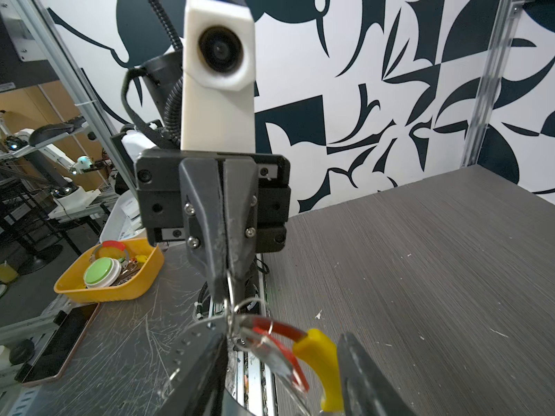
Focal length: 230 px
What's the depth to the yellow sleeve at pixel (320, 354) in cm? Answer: 11.2 centimetres.
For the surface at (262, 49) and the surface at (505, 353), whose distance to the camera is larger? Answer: The surface at (262, 49).
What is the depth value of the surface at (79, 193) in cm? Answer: 105.2 centimetres.
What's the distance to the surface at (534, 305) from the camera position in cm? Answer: 38.6 centimetres.
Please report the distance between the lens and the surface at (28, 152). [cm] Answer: 60.5 centimetres.
